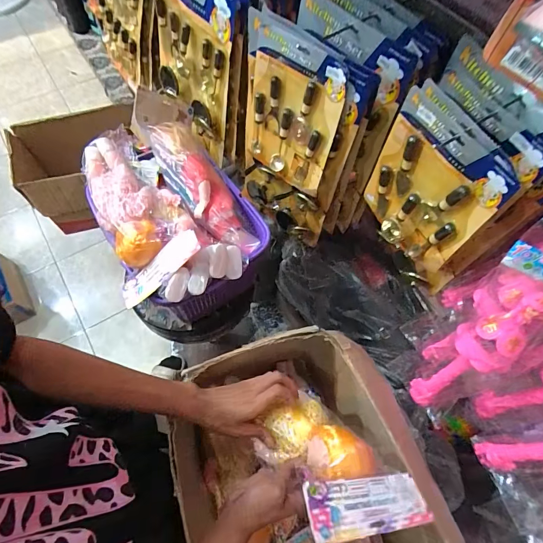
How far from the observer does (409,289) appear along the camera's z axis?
3.665 ft

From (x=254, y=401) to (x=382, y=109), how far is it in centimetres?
57.1

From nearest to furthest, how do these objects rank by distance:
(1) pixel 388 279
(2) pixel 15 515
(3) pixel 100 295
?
(2) pixel 15 515 → (1) pixel 388 279 → (3) pixel 100 295

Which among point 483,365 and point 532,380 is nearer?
point 483,365

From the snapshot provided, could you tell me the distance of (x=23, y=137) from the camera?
1.303 m

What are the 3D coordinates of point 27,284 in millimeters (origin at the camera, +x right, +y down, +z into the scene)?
(-1181, 61, 1697)

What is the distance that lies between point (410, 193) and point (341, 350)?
0.976ft

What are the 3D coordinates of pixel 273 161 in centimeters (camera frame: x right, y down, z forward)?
(0.4, -24.6, 78.2)

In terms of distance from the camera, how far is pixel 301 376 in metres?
0.811

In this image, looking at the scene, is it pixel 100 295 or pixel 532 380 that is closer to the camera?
pixel 532 380

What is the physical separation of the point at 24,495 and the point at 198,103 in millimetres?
874

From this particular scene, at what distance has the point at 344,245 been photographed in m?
1.241

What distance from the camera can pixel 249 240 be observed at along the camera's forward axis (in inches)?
29.36

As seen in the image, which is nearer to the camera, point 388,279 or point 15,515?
point 15,515

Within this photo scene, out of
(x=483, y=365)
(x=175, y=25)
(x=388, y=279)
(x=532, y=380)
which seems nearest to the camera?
(x=483, y=365)

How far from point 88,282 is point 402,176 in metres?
1.636

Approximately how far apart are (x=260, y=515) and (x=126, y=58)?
1280 mm

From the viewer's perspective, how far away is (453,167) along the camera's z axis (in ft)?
1.640

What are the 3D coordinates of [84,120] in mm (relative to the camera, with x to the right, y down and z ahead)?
(-713, -574, 1334)

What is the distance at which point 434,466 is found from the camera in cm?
80.0

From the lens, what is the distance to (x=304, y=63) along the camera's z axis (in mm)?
610

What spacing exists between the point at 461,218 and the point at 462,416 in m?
1.021

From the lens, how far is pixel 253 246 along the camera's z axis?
0.728 metres
